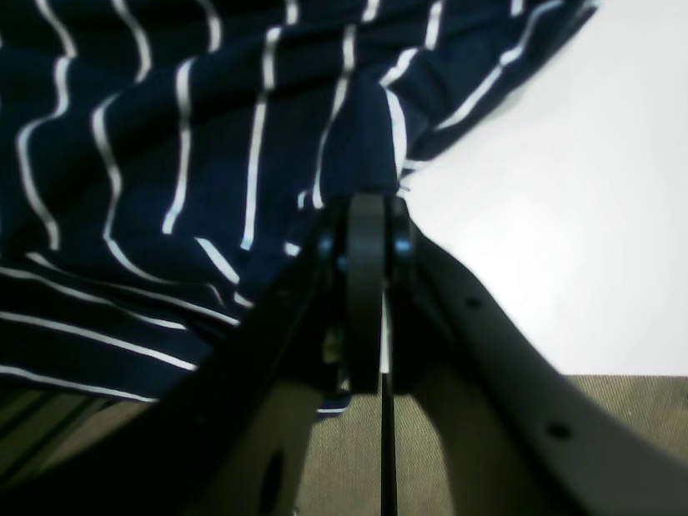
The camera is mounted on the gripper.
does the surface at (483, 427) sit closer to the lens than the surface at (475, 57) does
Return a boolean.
True
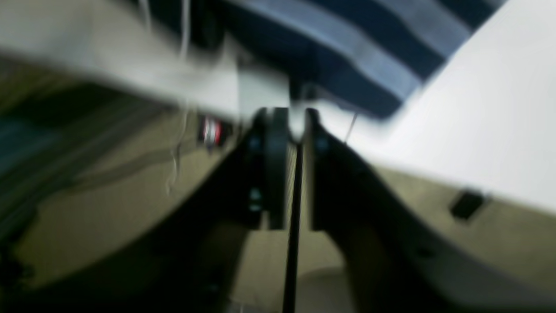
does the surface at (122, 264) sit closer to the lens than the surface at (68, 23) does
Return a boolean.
True
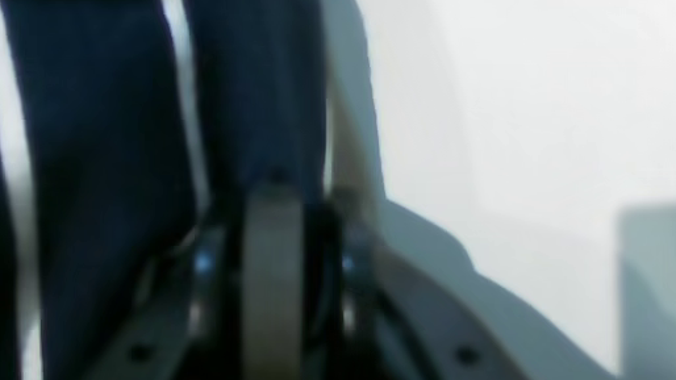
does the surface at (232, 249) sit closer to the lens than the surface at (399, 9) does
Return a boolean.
True
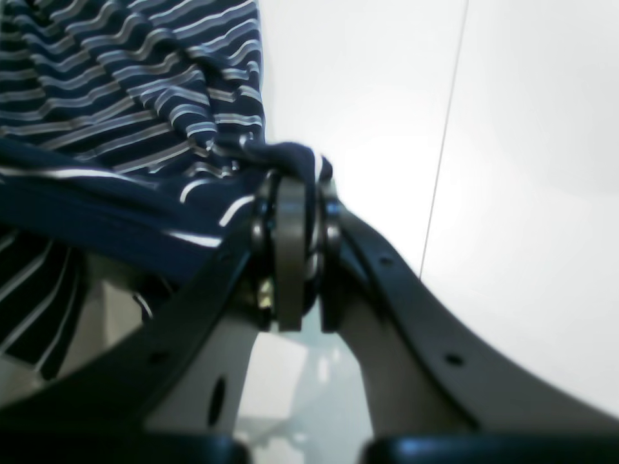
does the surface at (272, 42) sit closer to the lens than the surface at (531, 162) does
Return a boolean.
False
